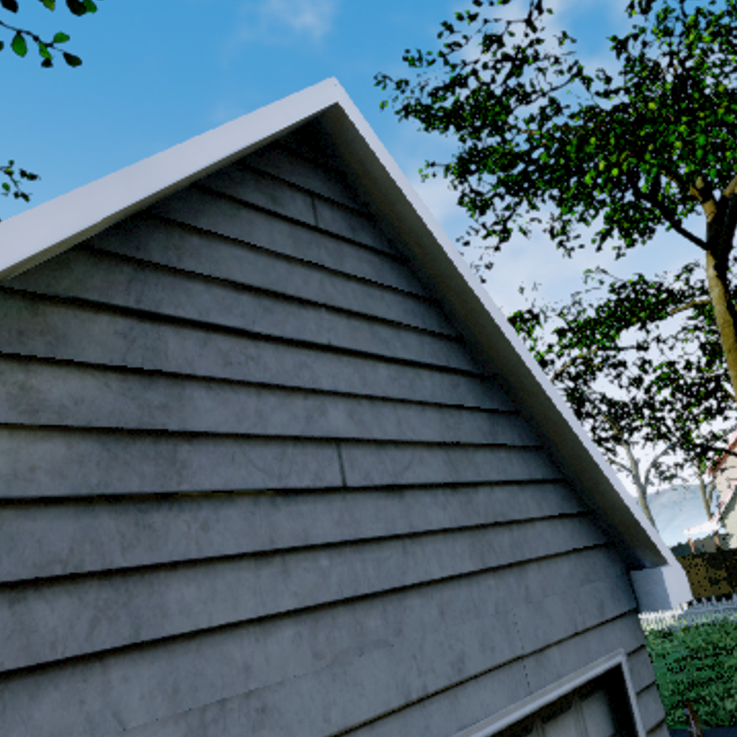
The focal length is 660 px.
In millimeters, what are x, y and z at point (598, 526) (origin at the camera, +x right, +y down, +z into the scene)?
(1858, 1238, 5284)

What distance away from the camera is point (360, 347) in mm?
3861

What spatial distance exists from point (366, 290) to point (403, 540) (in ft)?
4.79

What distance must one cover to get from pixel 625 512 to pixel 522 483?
1088 mm

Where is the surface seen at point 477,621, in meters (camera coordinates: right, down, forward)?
(0.64, 1.39, 3.89)

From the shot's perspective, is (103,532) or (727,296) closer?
(103,532)

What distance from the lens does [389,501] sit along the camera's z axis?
3685 mm

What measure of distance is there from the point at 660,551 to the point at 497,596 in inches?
76.9

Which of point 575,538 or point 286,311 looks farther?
point 575,538

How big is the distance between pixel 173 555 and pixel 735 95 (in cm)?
783

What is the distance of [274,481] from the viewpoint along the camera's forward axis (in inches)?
125

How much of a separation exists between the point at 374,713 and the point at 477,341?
7.79 ft

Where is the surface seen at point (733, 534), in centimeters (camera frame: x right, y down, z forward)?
(2158, 967, 3790)

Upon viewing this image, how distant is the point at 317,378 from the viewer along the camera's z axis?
3.55 m

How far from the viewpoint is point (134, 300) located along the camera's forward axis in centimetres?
293

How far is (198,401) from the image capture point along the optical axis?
9.92ft

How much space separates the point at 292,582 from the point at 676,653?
22184 mm

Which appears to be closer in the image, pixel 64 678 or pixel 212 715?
pixel 64 678

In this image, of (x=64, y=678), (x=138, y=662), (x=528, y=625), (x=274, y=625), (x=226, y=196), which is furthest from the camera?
(x=528, y=625)

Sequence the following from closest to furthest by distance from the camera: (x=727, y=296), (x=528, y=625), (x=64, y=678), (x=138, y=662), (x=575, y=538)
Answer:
(x=64, y=678)
(x=138, y=662)
(x=528, y=625)
(x=575, y=538)
(x=727, y=296)

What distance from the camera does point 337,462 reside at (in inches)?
138

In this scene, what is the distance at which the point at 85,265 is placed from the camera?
9.27ft

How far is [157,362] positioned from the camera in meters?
2.93
